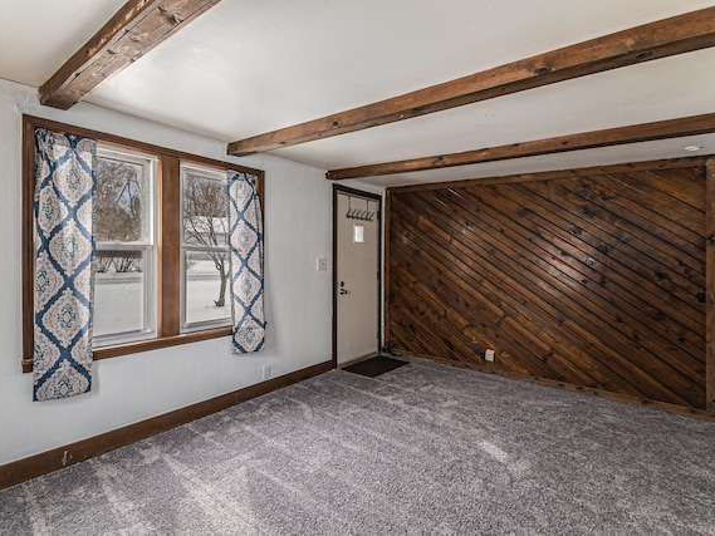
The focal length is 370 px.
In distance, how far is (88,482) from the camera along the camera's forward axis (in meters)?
2.37

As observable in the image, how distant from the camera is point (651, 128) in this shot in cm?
264

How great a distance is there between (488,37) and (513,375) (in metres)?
3.80

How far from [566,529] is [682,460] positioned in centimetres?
137

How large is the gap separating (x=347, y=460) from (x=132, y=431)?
1.63 meters

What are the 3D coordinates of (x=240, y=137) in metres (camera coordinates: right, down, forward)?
(-1.01, -1.14, 3.30)

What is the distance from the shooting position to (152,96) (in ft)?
8.07

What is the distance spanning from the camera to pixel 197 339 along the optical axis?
3.29 metres

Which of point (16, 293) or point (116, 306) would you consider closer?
point (16, 293)

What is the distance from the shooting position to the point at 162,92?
240 centimetres

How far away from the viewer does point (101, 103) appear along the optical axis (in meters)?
2.62

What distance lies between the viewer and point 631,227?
365cm

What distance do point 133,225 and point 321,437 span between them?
221cm

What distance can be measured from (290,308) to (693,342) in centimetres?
396

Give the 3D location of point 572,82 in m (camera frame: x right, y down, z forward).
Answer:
(1.22, -1.05, 2.06)

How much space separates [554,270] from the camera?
4.12 m

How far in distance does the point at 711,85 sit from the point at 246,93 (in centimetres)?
273

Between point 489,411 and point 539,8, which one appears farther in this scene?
point 489,411

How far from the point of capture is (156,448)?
9.12 ft

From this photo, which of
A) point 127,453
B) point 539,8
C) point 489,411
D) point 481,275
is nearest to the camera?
point 539,8

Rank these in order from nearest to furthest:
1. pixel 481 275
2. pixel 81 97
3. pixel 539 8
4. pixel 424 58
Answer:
pixel 539 8 < pixel 424 58 < pixel 81 97 < pixel 481 275

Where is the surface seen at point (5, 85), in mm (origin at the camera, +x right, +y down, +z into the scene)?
(-2091, -1085, 2329)

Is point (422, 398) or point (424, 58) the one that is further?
point (422, 398)
